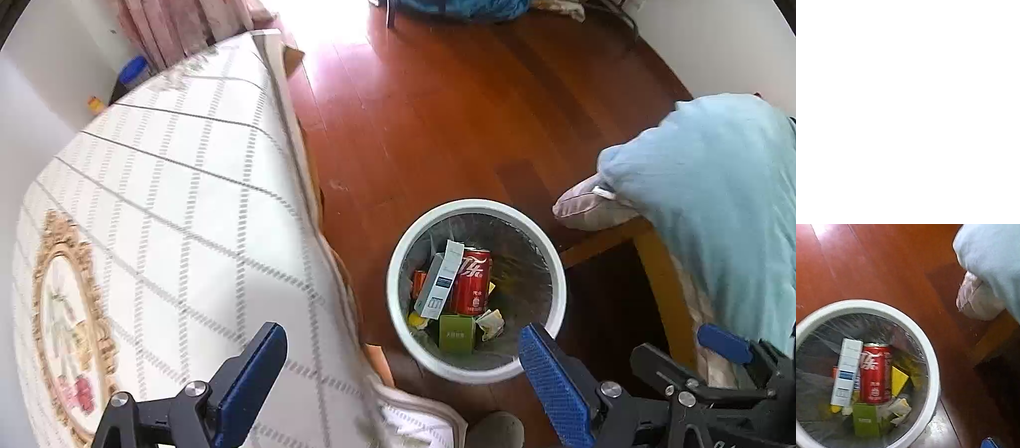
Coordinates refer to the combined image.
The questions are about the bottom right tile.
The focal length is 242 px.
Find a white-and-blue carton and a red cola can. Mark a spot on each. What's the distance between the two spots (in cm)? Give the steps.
White-and-blue carton: pixel (847, 371), depth ≈ 45.3 cm
Red cola can: pixel (876, 373), depth ≈ 43.9 cm
Offset in the image plane ≈ 5.6 cm
Depth offset = 45.3 − 43.9 = 1.4 cm
Distance = √(offset in the image plane² + depth offset²) = √(5.6² + 1.4²) = 5.8 cm
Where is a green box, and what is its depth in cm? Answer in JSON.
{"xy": [866, 422], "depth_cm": 46.9}
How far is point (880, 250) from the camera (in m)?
0.699
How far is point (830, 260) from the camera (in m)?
0.717
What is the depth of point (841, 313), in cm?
37.7
